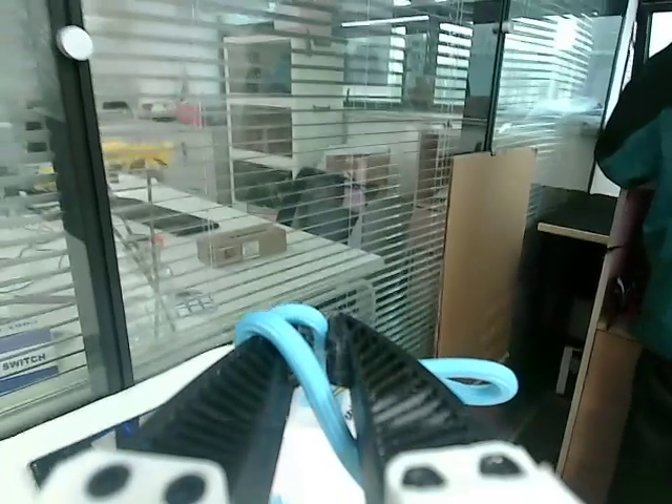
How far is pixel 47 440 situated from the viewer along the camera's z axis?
53.5 cm

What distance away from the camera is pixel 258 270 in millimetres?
790

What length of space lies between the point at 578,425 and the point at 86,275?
1.076 m

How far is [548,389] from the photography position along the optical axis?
1.778 meters

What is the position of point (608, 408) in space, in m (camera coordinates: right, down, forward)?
(0.585, 0.350, 1.061)

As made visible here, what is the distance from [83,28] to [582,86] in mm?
1469

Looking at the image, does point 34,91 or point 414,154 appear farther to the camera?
point 414,154

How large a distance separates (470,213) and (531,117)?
0.376m

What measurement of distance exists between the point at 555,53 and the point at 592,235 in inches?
20.40

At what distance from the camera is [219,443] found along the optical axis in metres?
0.090

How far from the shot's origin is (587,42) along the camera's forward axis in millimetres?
1451

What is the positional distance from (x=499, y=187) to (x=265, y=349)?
46.59 inches

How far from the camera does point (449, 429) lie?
3.55 inches

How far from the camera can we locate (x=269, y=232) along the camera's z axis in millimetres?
783

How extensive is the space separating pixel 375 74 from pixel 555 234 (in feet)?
3.134

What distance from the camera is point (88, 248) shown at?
0.569 metres

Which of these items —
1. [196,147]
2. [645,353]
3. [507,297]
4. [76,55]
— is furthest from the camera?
[507,297]

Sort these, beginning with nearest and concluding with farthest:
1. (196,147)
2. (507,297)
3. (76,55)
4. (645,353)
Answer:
1. (76,55)
2. (196,147)
3. (645,353)
4. (507,297)

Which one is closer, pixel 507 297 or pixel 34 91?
pixel 34 91

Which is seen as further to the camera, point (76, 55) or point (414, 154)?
point (414, 154)

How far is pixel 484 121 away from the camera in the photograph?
114.4 centimetres

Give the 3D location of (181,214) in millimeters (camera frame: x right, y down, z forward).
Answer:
(-229, -52, 656)

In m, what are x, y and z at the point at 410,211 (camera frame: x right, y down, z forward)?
(0.138, -0.089, 1.030)
